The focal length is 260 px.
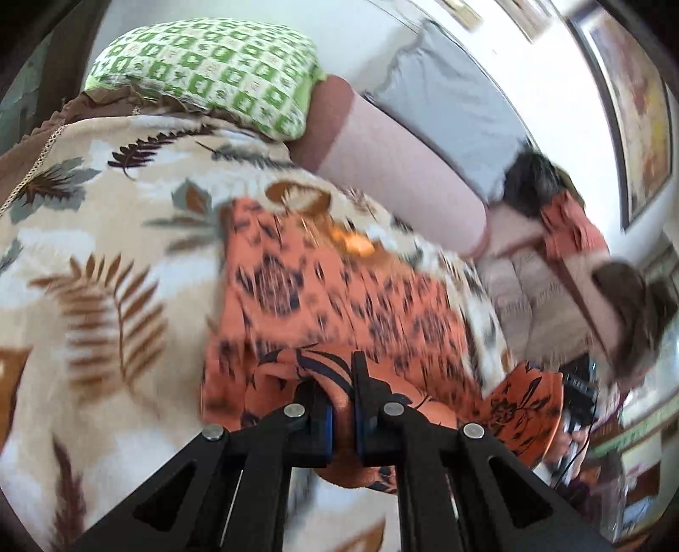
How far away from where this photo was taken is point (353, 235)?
46.3 cm

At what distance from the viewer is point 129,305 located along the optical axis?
18.3 cm

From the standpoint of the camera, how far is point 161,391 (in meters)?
0.158

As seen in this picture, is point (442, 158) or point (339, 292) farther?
point (442, 158)

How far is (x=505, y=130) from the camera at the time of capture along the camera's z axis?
65.3 cm

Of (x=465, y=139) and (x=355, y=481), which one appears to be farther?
(x=465, y=139)

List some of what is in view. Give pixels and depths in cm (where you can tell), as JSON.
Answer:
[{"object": "orange floral garment", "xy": [323, 297], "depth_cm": 32.4}, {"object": "leaf-patterned blanket", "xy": [106, 255]}, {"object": "green checked pillow", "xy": [212, 64]}]

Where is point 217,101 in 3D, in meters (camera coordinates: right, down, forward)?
(-0.217, -0.342, 0.338)

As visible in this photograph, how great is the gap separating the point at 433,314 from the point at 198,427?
43.4cm

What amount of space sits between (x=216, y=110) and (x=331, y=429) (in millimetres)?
509

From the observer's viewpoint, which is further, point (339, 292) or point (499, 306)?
point (499, 306)

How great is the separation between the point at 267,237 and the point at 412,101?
2.040 ft

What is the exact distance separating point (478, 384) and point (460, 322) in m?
0.148

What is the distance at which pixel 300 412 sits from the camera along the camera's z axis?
7.8 cm

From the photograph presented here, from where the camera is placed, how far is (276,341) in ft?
0.812

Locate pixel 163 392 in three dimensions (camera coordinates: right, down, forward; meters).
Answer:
(-0.136, 0.078, 0.158)

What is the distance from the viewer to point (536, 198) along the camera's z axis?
0.810 meters

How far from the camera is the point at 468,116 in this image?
613 millimetres
